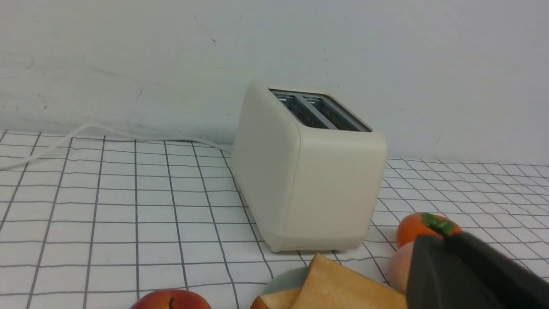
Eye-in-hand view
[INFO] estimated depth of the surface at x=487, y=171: 95.6 centimetres
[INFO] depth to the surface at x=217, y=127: 78.8 centimetres
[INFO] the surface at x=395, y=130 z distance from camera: 88.4 centimetres
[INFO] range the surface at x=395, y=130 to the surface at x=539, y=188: 32.0 centimetres
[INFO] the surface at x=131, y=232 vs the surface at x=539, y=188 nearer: the surface at x=131, y=232
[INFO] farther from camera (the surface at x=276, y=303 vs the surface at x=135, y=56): the surface at x=135, y=56
